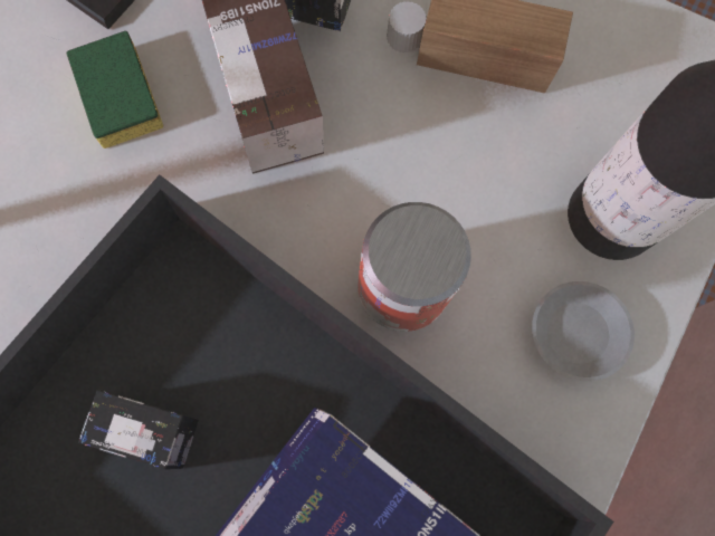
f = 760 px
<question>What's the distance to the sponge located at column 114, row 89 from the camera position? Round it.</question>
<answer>63 cm</answer>
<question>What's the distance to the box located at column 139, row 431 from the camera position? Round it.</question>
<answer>52 cm</answer>
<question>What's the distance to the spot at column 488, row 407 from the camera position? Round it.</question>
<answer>60 cm</answer>
